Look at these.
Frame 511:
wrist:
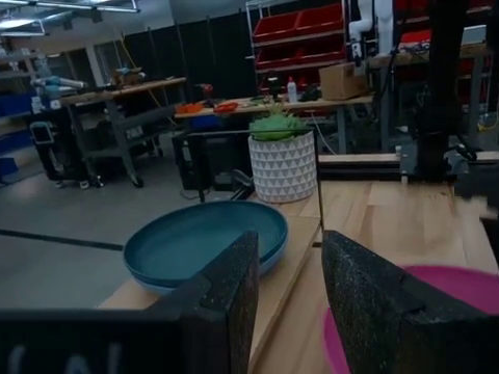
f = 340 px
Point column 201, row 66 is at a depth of 434 cm.
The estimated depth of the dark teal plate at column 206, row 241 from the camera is 45 cm.
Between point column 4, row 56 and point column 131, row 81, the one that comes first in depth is point column 131, row 81.
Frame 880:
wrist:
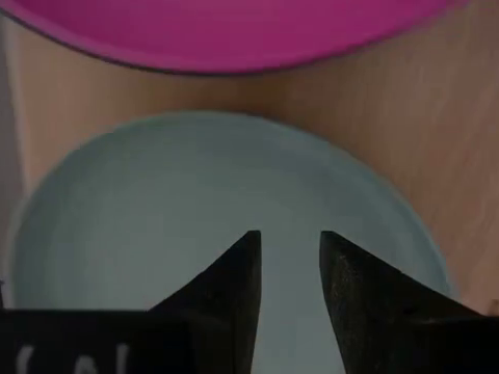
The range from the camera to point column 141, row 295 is 20 cm.
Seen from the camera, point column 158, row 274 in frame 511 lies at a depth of 39 cm.
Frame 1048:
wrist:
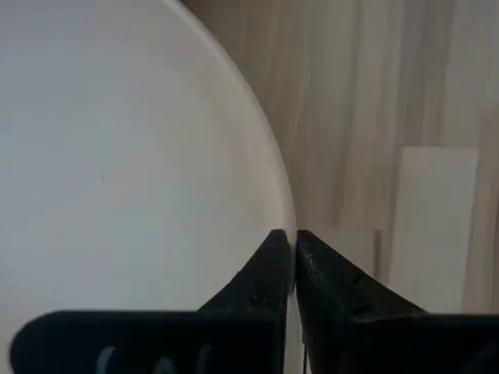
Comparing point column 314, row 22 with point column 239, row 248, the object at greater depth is point column 314, row 22.
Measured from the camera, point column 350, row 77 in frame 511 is 267 cm away.
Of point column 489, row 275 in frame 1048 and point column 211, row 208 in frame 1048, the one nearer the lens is point column 211, row 208 in frame 1048.
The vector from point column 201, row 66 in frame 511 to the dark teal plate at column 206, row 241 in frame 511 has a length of 425 cm.
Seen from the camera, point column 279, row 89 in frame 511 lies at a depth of 347 cm.
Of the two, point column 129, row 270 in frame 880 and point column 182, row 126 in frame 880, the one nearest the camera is point column 182, row 126 in frame 880.
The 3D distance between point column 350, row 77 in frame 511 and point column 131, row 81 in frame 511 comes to 282 cm.
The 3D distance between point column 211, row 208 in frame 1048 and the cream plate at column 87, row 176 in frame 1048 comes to 6 cm.
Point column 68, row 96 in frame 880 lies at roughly 16 cm from the camera.
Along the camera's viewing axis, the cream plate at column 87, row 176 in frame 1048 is 16 cm out.
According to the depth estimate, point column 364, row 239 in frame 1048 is 18 cm from the camera.
